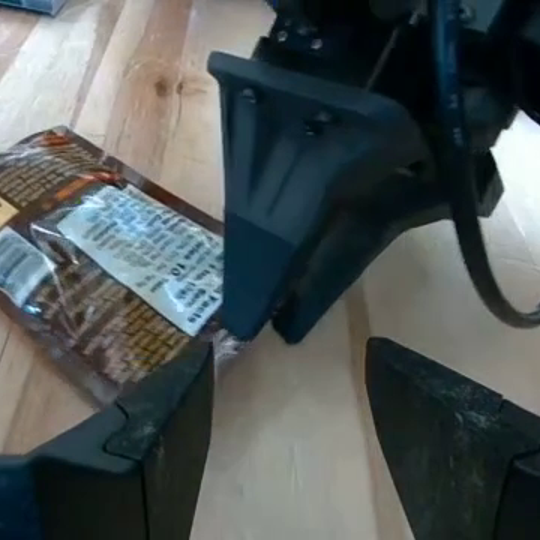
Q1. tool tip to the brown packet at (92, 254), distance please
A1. roughly 90 millimetres

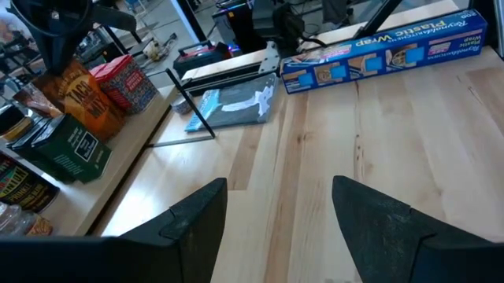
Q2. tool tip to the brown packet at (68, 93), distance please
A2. roughly 361 millimetres

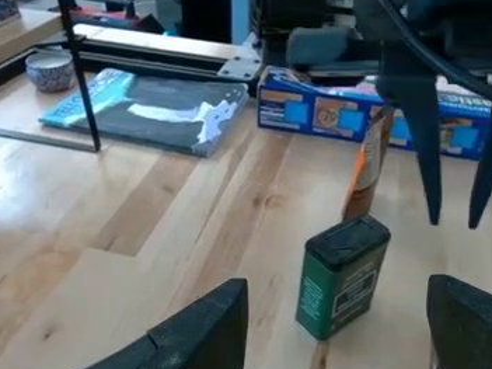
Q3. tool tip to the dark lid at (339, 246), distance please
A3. roughly 190 millimetres

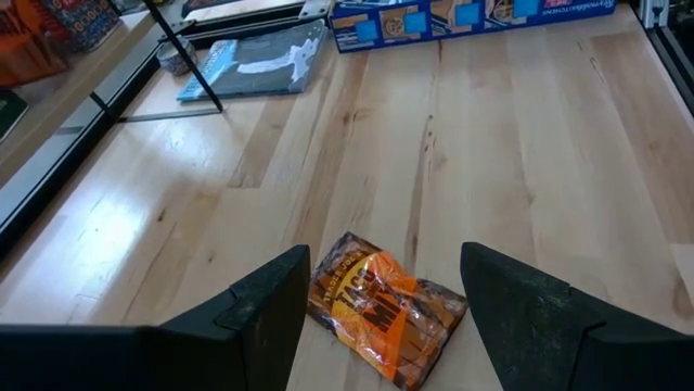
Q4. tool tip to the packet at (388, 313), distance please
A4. roughly 157 millimetres

